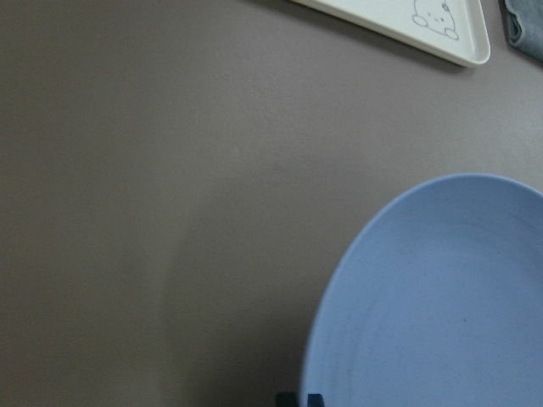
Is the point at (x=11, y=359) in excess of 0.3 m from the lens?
no
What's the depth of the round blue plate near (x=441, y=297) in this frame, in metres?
0.215 m
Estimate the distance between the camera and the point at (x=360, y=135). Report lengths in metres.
0.300 m
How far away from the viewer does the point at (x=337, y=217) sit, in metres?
0.268 m
